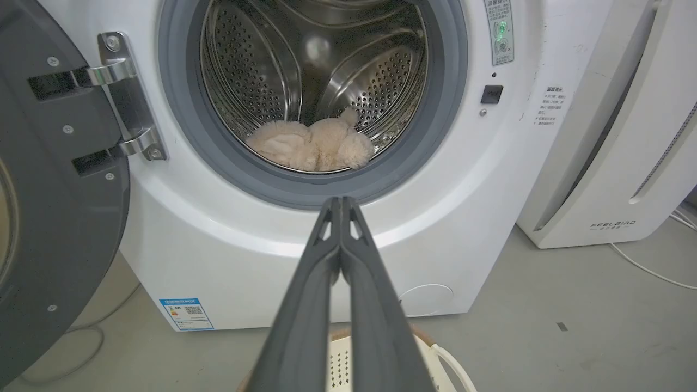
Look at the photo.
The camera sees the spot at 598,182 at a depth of 59.4 centimeters.
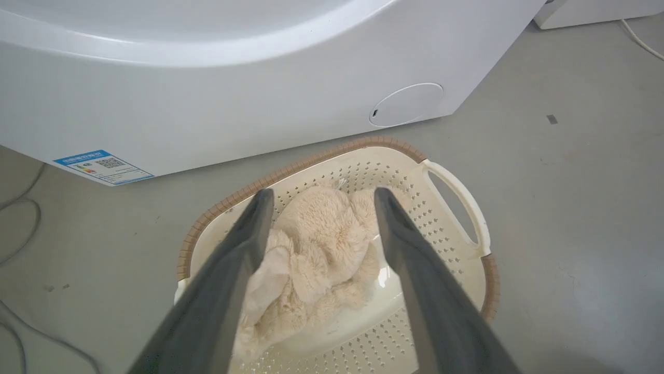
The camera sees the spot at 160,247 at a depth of 41.3 centimeters.
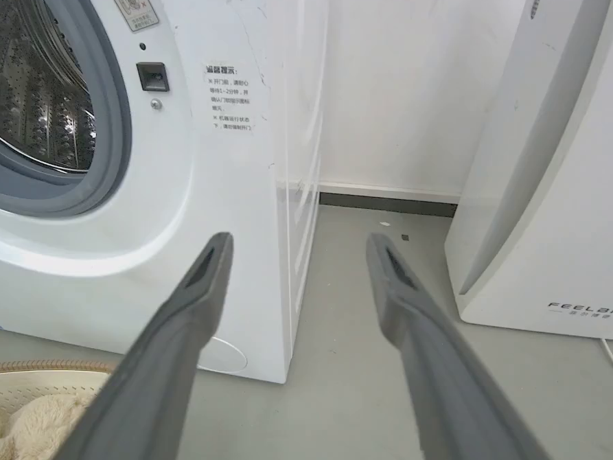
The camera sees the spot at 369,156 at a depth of 82.5 centimeters.
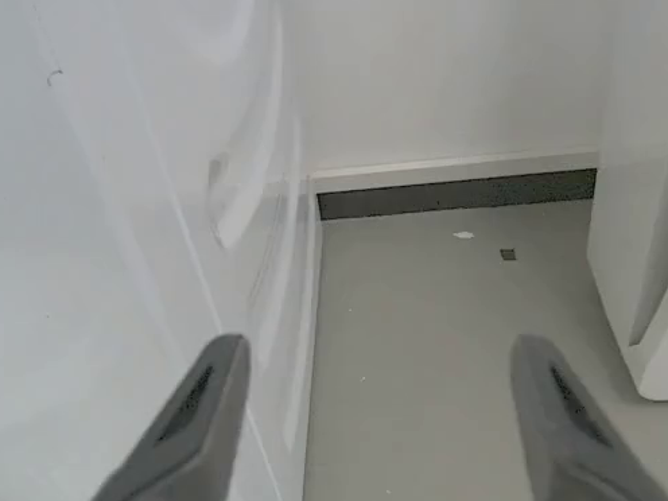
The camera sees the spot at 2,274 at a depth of 26.2 centimeters.
